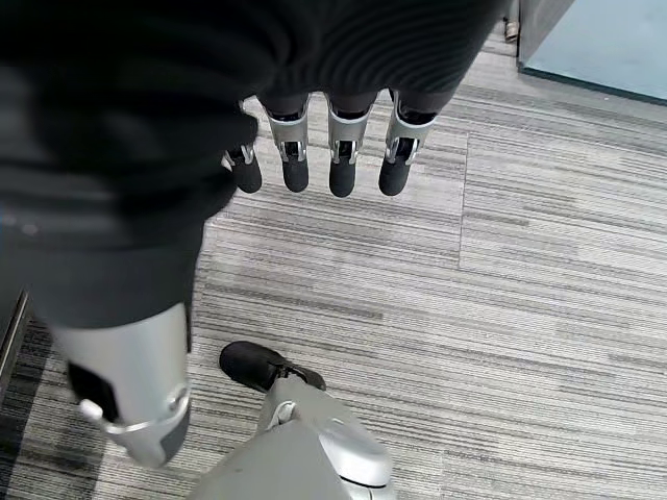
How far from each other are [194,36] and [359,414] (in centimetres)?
56.7

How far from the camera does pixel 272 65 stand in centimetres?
6.3

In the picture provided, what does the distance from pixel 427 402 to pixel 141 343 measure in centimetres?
56.1

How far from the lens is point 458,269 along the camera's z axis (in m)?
0.601

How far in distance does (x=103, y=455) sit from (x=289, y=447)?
0.496 meters

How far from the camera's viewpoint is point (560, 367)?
56.2 centimetres

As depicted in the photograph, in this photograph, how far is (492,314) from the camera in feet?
1.908

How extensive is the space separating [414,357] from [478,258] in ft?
0.720

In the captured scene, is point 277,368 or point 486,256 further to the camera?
point 486,256

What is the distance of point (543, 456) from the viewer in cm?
52.8

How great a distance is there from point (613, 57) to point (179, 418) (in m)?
0.959

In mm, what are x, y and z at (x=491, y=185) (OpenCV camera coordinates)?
(339, -156, 645)

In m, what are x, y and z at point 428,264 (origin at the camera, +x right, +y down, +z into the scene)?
(0.204, -0.003, 0.603)

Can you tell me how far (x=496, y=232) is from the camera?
0.621 metres

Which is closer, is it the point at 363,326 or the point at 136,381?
the point at 136,381

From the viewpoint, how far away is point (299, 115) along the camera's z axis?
0.129 metres

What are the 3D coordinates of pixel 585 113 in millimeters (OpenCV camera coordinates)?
(563, -322, 693)

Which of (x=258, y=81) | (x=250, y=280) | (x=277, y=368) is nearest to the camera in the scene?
(x=258, y=81)

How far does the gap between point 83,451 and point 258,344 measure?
30.9 centimetres

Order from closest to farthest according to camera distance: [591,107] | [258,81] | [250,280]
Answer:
1. [258,81]
2. [250,280]
3. [591,107]

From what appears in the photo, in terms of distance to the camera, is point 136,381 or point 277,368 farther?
point 277,368

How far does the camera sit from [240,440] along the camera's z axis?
1.762 ft

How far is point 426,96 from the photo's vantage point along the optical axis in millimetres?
88
